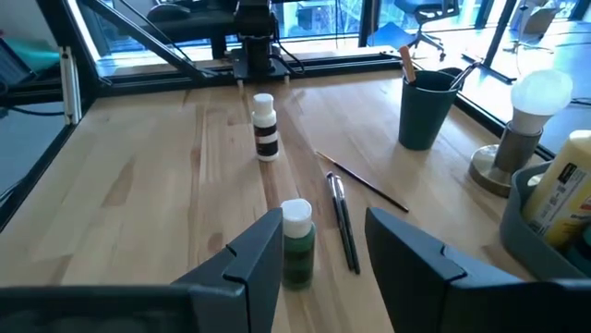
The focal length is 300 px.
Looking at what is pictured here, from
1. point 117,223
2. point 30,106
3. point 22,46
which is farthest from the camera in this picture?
point 22,46

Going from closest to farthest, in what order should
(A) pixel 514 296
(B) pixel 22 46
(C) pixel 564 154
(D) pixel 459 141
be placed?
(A) pixel 514 296
(C) pixel 564 154
(D) pixel 459 141
(B) pixel 22 46

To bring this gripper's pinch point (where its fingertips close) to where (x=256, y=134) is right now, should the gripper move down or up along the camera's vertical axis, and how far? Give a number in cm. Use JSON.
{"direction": "up", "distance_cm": 6.4}

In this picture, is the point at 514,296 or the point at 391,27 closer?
the point at 514,296

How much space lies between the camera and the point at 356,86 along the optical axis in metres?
0.677

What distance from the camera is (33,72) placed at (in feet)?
8.971

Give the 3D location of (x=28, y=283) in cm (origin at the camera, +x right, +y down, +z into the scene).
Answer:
(-27.8, 11.9, 30.1)

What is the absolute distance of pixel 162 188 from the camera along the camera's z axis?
1.358ft

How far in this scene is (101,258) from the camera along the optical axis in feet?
1.064

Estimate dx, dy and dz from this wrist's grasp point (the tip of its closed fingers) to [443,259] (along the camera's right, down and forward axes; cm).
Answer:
(2.1, 0.2, -4.4)

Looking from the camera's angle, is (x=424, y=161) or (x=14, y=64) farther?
(x=14, y=64)

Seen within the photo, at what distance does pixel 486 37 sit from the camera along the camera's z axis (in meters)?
3.644

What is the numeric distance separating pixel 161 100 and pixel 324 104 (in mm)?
345

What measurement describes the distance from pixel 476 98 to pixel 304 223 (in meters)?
0.524

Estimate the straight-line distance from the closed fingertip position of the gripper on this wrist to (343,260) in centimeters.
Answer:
23.2

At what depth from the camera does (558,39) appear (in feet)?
11.717

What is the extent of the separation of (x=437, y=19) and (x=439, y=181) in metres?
3.305

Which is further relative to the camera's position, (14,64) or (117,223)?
(14,64)

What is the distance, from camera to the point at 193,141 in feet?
1.650

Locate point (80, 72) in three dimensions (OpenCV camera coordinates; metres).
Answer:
(-0.445, -0.188, 0.595)

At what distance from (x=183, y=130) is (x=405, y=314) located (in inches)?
20.66

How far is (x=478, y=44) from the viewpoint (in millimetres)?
3536

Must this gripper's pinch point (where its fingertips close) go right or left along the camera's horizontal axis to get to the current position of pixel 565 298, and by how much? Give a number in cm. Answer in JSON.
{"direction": "right", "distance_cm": 2.1}

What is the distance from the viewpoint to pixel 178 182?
42.3 centimetres

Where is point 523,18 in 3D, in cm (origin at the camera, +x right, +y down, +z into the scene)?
(265.8, -177.3, 354.6)

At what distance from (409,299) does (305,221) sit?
0.562 feet

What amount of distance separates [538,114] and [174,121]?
1.814ft
